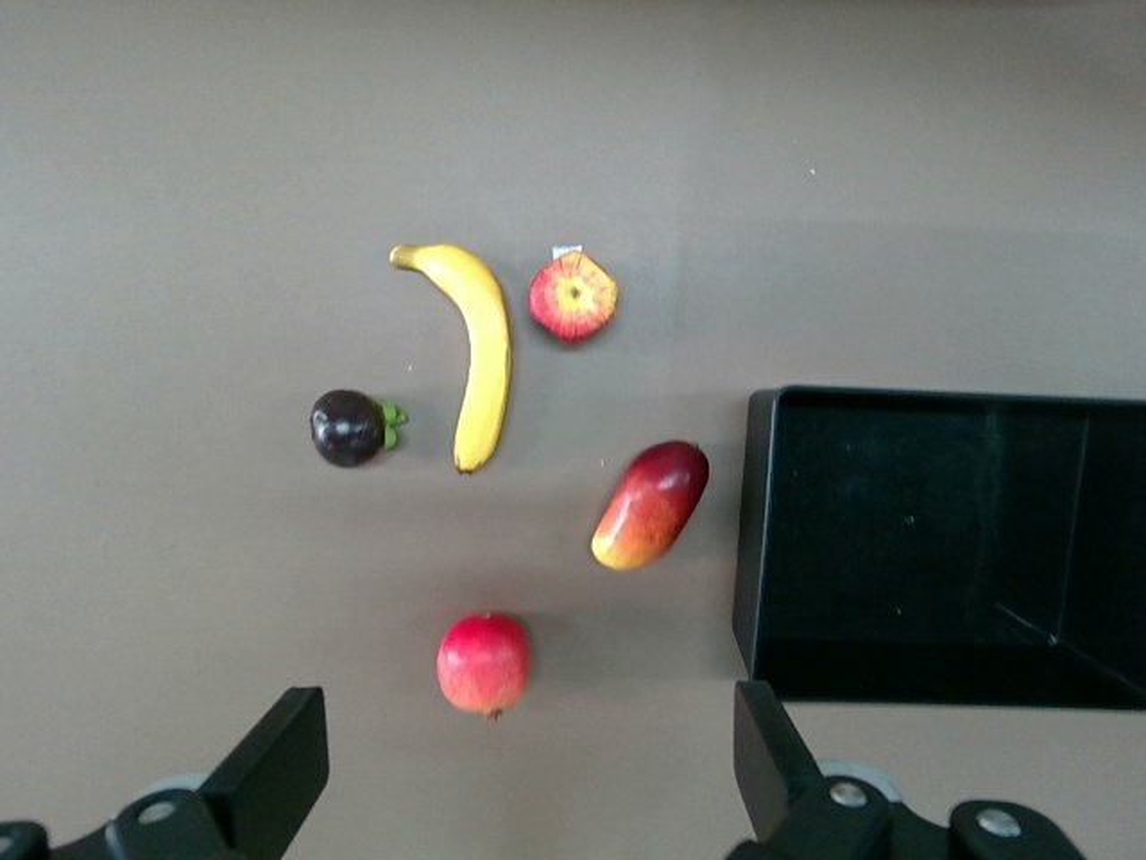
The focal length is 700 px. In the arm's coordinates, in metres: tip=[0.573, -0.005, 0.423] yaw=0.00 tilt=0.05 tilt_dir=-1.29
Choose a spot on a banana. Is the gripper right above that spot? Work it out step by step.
Banana: at (459, 273)
Where the gripper would land: (560, 443)
Gap right in the picture: about -0.076 m
Gap up in the picture: about 0.140 m
Picture right, in the arm's axes = (cos(yaw), sin(yaw)) = (cos(0.00), sin(0.00)) = (1.000, 0.000)
Picture up, in the arm's axes = (-sin(yaw), cos(yaw)) = (0.000, 1.000)
Move = gap right * picture right + gap up * picture up = -0.076 * (1.000, 0.000) + 0.140 * (0.000, 1.000) = (-0.076, 0.140) m
Goal = tip + move = (0.573, -0.005) + (-0.076, 0.140) = (0.497, 0.135) m
Length of the move = sqrt((-0.076)^2 + 0.140^2) = 0.159 m
Lined up (within 0.02 m)? 0.159 >= 0.02, so no
